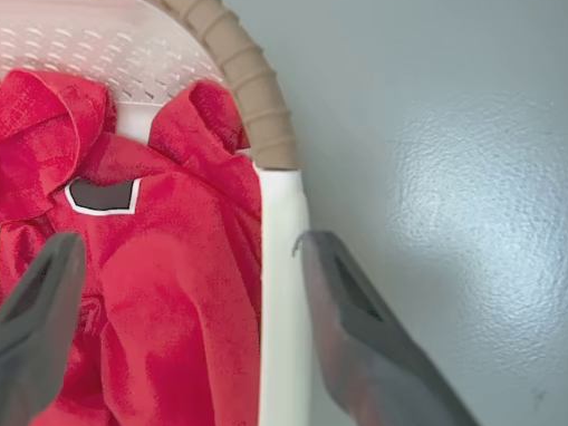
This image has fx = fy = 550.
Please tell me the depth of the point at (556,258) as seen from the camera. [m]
It's roughly 0.217 metres from the lens.
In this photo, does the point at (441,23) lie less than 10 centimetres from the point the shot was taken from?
Nope
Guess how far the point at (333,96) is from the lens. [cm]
Maybe 22.4 centimetres.
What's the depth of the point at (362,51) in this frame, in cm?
I'd say 22.3 centimetres.
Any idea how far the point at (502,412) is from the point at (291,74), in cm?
Around 15.1 centimetres.
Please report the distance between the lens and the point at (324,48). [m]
0.224 metres or so.
